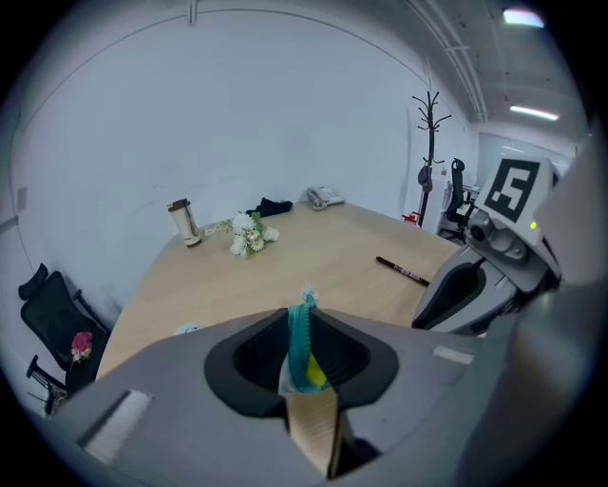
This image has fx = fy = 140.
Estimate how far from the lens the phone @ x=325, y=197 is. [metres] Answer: Looks like 0.763 metres.
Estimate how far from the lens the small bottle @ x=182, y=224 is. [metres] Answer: Looks like 0.434 metres.
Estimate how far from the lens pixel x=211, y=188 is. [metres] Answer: Looks like 0.649 metres.
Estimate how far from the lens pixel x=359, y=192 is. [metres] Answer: Looks like 1.069 metres.
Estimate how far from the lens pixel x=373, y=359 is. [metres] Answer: Looks like 0.044 metres.
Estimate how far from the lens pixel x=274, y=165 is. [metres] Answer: Looks like 0.738 metres.
